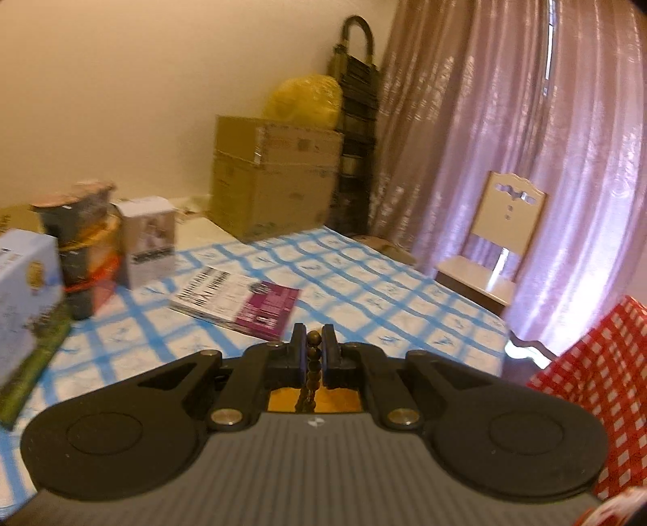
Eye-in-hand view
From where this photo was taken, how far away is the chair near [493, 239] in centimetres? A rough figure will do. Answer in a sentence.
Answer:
The chair near [493, 239] appears at a camera distance of 141cm.
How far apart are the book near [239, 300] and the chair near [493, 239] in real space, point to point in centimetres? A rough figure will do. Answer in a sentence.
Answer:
The 3D distance between the book near [239, 300] and the chair near [493, 239] comes to 137cm.
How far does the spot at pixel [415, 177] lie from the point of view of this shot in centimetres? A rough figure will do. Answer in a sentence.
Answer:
From the viewpoint of this photo, the spot at pixel [415, 177] is 178cm away.
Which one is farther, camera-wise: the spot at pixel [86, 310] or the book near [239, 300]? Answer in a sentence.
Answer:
In this photo, of the spot at pixel [86, 310] and the book near [239, 300], the more distant one is the book near [239, 300].
